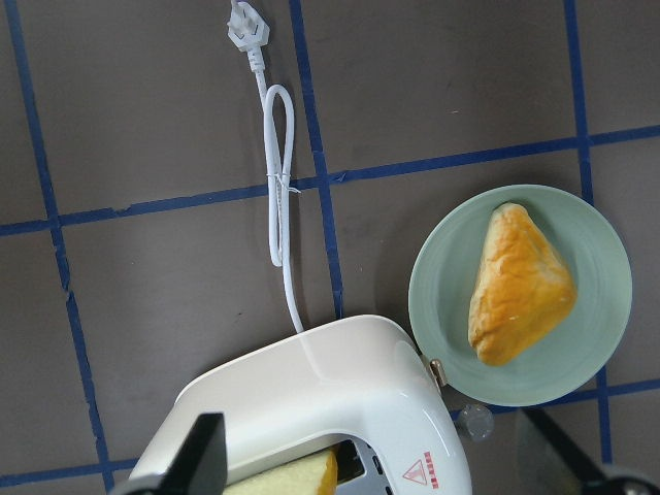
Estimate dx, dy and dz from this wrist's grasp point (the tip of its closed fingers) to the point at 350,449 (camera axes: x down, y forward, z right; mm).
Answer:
(70, 142, -2)

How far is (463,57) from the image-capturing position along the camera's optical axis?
419 millimetres

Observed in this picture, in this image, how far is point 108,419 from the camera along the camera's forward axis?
1.492 feet

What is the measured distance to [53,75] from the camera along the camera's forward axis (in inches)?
16.34

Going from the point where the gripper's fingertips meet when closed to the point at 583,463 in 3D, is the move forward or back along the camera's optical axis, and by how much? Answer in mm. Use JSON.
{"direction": "back", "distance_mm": 47}

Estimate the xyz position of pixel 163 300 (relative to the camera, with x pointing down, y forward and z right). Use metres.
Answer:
(0.052, 0.441, -0.160)

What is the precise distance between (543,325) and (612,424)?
145mm

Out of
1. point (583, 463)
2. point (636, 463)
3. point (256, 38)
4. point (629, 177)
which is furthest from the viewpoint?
point (636, 463)

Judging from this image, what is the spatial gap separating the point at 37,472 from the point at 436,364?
1.312ft

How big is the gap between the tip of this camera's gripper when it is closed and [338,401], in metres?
0.138

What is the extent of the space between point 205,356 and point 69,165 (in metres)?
0.212

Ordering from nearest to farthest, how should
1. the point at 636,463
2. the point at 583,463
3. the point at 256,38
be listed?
the point at 583,463, the point at 256,38, the point at 636,463

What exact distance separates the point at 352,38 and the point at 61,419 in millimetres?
446

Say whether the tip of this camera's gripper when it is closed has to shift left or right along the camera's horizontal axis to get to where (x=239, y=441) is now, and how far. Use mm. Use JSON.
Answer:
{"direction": "left", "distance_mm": 70}

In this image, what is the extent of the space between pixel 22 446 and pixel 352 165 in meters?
0.416

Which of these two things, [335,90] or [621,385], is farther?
[621,385]

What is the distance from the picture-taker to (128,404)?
453 millimetres

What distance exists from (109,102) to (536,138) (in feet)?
1.250

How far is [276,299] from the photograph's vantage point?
44.2 centimetres

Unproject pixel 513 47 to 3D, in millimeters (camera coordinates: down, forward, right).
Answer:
(-173, 418, 155)

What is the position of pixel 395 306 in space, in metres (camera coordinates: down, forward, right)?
(0.058, 0.445, 0.055)

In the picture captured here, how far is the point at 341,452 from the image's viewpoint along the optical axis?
30.3cm

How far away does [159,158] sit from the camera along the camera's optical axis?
425 millimetres

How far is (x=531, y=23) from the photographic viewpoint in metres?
0.416

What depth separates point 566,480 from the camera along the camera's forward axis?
0.114 metres

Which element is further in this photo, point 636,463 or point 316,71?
point 636,463

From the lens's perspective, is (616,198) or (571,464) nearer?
(571,464)
